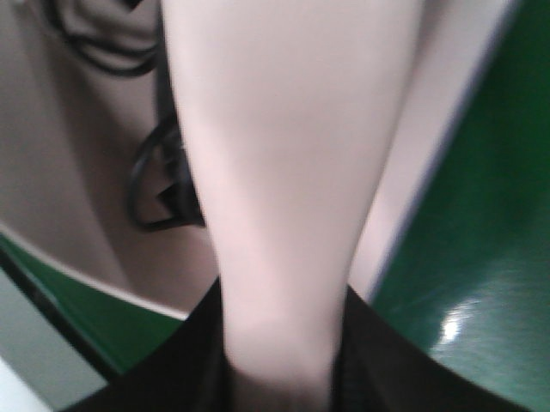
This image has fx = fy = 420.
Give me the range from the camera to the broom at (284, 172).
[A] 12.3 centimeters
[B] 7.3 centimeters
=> [B] 7.3 centimeters
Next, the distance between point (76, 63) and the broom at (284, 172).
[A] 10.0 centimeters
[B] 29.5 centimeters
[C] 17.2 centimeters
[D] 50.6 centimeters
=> [C] 17.2 centimeters
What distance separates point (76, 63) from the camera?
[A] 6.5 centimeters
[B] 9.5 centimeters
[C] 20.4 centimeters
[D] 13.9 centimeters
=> [C] 20.4 centimeters
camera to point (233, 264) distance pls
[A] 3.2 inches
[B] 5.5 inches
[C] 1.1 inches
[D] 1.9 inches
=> [A] 3.2 inches
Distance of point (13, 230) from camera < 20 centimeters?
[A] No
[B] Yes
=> [B] Yes
